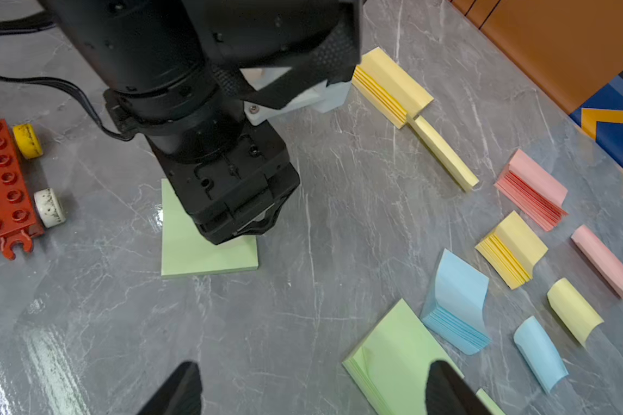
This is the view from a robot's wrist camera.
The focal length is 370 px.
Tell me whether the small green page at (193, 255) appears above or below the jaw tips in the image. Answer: above
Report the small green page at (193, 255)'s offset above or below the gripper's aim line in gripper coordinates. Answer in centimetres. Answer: down 10.8
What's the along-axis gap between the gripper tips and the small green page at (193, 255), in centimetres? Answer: 18.3
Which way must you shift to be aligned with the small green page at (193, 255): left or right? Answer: left
